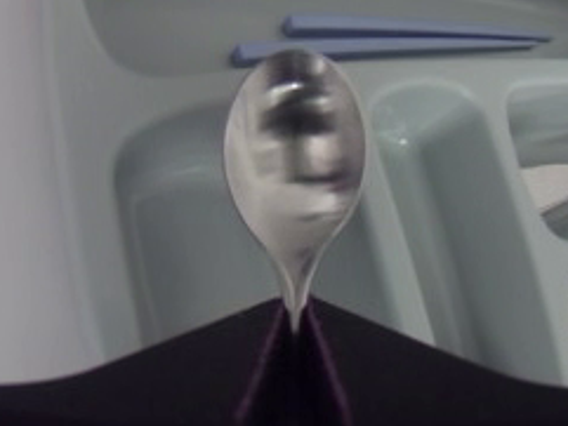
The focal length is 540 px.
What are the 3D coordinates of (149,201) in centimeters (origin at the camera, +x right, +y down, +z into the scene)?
(-3.7, -0.3, 14.3)

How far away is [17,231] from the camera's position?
13.1 cm

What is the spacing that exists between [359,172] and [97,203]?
5.5cm

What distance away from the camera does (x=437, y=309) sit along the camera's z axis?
0.171 metres

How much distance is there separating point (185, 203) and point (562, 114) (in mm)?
182

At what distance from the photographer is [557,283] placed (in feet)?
0.475

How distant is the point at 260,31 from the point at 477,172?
0.088 meters

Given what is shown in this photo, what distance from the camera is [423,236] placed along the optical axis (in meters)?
0.172

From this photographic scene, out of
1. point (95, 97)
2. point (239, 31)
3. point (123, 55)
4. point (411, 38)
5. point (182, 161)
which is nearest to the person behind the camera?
point (95, 97)

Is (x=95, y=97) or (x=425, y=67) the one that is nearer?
(x=95, y=97)

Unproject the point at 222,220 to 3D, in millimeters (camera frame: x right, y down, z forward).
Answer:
(-17, 2, 147)

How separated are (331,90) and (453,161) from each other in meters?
0.077

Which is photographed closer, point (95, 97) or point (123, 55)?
point (95, 97)

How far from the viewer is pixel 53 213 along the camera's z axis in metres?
0.136

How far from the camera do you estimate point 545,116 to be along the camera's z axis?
0.712ft

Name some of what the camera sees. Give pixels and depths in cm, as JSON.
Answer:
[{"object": "spoon", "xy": [295, 161], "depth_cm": 9.6}, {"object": "organizer", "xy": [83, 78], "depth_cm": 11.5}]

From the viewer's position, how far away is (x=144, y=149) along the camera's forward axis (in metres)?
0.123

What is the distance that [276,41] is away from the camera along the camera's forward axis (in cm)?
17.7
